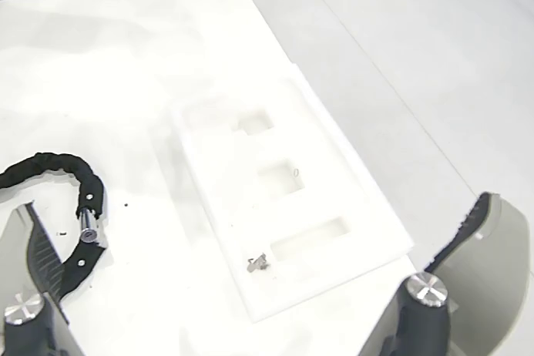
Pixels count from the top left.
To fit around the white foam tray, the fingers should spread 8.0 inches.
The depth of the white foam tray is 18.0 inches.
